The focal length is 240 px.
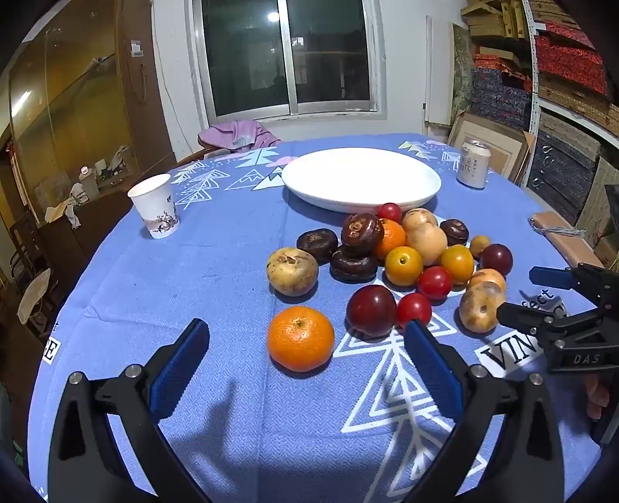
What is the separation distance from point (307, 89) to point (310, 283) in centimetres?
150.0

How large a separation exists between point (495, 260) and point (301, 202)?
27.3 cm

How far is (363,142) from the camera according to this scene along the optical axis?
1.912 ft

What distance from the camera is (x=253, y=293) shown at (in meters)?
0.222

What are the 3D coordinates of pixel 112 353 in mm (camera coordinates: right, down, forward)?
(-195, 98, 164)

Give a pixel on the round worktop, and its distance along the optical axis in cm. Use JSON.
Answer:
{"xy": [217, 271], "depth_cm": 25.1}

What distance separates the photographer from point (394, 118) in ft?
4.243

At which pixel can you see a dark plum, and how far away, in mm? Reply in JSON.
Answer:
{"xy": [370, 310], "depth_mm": 162}

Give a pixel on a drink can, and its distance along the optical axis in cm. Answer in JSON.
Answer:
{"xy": [474, 165], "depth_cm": 34.3}

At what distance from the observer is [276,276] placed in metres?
0.200

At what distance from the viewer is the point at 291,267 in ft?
0.657

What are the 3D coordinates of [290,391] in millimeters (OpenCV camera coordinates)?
(-11, 96, 148)

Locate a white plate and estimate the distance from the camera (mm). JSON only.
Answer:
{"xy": [362, 178], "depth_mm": 394}

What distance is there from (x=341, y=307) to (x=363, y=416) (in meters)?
0.098

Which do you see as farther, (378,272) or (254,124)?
(254,124)

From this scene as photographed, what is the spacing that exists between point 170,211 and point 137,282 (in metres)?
0.121

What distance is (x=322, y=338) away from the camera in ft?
0.479

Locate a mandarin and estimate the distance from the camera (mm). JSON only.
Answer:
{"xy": [301, 339], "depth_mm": 143}

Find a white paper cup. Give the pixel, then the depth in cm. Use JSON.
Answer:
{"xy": [155, 205], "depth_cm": 28.6}

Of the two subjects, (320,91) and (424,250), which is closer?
(424,250)

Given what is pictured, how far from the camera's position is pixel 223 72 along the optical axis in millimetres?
1122

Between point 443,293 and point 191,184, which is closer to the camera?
point 443,293

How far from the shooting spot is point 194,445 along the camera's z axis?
0.111 m
